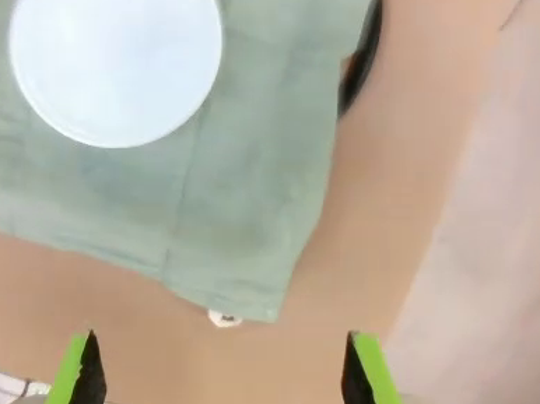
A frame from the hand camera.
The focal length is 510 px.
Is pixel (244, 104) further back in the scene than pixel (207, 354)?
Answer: No.
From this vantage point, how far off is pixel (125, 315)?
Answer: About 35.5 cm.
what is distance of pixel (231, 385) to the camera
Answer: About 37.7 cm.
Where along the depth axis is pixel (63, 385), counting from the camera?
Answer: About 10.9 cm.
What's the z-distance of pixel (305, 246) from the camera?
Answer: About 34.9 cm.
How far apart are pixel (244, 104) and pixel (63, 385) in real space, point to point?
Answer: About 22.9 cm.
